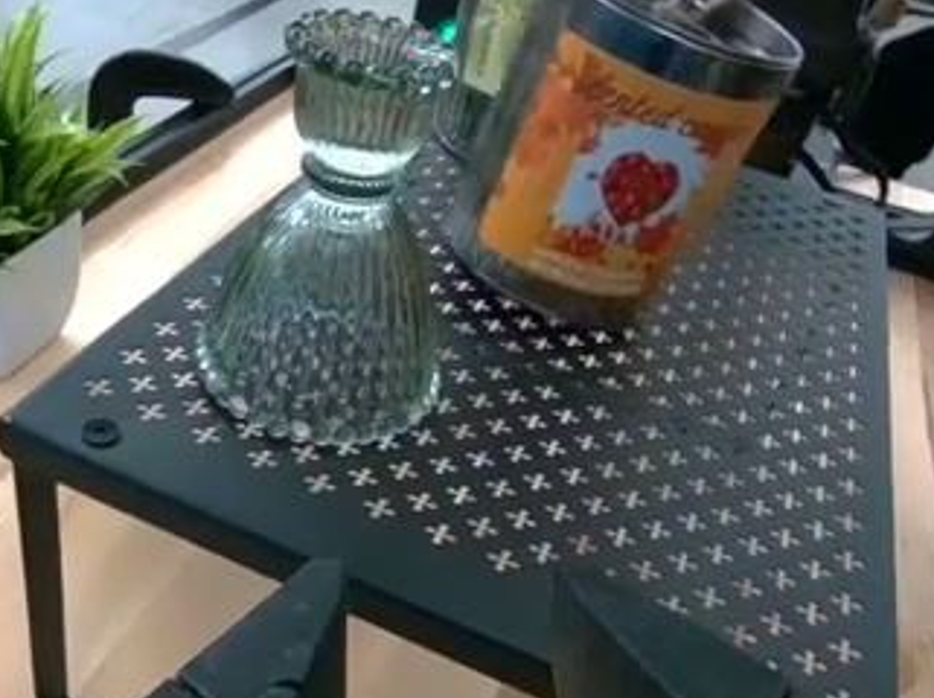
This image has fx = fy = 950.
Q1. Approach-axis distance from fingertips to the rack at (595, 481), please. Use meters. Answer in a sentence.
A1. Moving straight along its axis, the tool tip reaches the level of the rack at (595, 481) after 0.137 m.

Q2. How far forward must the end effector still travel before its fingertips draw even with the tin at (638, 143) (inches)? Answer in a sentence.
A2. Only counting the approach direction, the tin at (638, 143) is forward of the fingertip plane by 7.0 in.

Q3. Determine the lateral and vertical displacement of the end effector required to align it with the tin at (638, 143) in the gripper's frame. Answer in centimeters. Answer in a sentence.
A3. The alignment correction needed for the tin at (638, 143) in the gripper's frame is 6.4 cm right and 4.9 cm up.

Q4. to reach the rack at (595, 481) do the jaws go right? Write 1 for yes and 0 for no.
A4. 1

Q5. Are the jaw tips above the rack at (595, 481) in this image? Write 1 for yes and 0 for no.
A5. 0.

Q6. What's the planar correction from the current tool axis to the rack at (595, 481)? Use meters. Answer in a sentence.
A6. The alignment correction needed for the rack at (595, 481) in the gripper's own frame is 0.050 m right and 0.035 m down.

